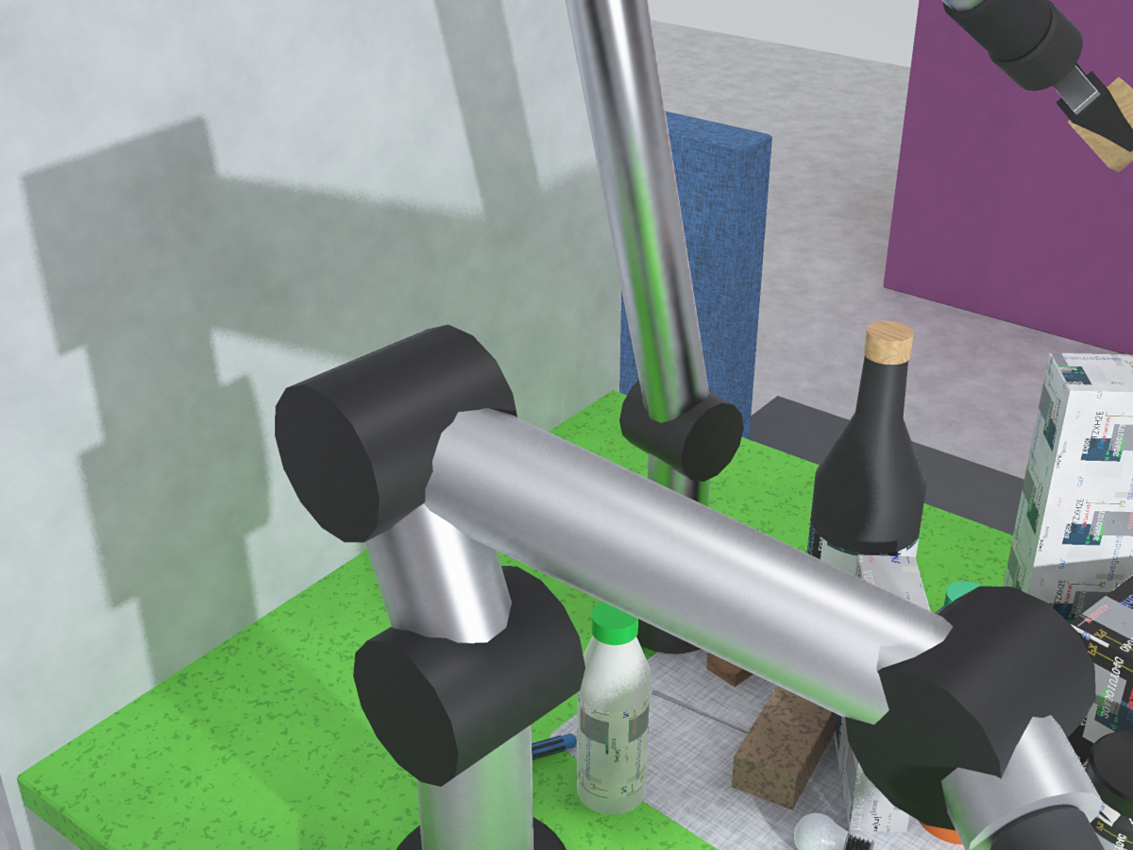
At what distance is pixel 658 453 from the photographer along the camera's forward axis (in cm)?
99.9

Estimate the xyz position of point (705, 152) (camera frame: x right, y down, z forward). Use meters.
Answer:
(0.207, -0.405, 2.033)

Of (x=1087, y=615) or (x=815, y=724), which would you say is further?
(x=815, y=724)

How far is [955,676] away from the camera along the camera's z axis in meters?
0.649

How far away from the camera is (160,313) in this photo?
938 millimetres

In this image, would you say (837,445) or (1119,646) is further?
(837,445)

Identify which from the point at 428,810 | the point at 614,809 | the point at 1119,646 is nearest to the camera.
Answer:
the point at 428,810

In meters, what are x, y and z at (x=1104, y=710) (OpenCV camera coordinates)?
(0.343, 0.182, 0.873)

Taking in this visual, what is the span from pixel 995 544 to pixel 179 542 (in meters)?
0.691

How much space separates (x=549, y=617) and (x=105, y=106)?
0.424 metres

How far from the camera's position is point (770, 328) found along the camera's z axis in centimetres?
343.8

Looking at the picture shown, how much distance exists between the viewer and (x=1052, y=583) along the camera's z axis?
37.69 inches

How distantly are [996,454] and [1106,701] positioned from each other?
2.122 meters

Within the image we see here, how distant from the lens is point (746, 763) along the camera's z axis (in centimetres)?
93.4

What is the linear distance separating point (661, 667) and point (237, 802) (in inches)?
13.04

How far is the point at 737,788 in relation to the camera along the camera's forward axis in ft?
3.112

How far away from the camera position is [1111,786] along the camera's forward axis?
0.786 metres
